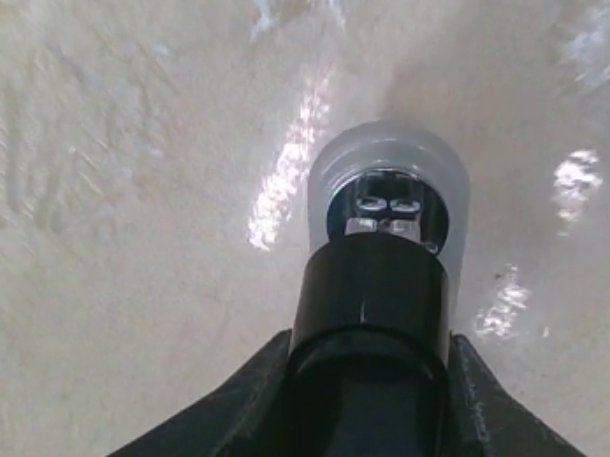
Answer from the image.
Give the depth of pixel (41, 94) relative to the camera. Measure in centimetres. -> 21.4 centimeters
the camera and pixel (600, 385) more than 8 centimeters apart? Return a boolean. -> true
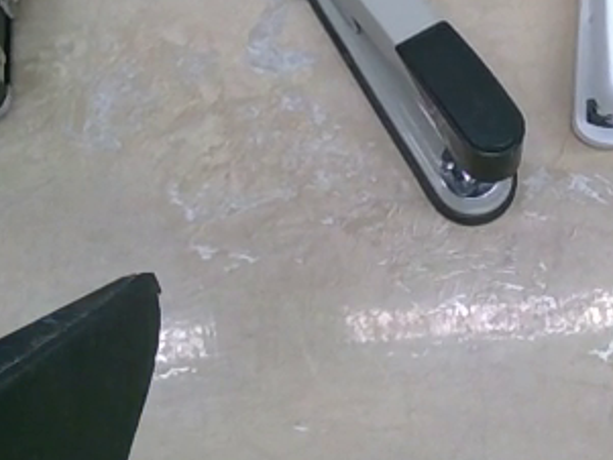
Give the depth of pixel (489, 171) relative to the camera. Measure in centimetres. -> 30.4 centimeters
the camera and pixel (585, 458) more than 40 centimeters apart? Return a boolean. -> false
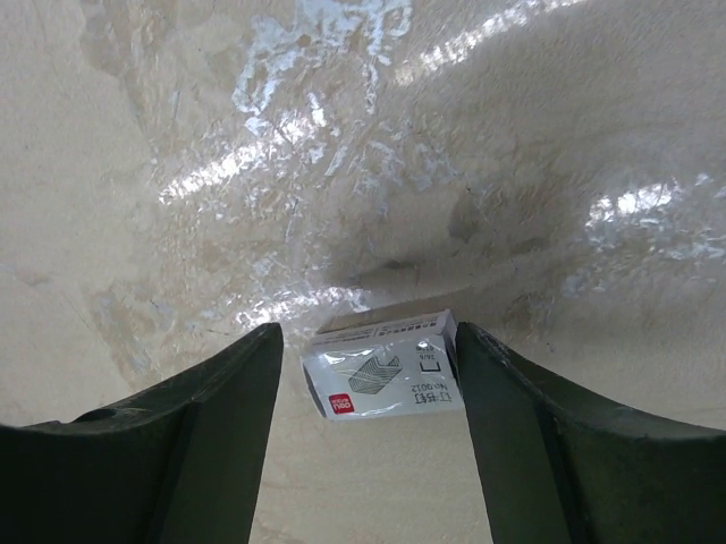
Give the depth of pixel (431, 272) relative to the camera. Measure in centimetres. -> 15.3 centimeters
the camera and pixel (666, 342) more than 6.5 centimeters apart? Return a boolean. -> true
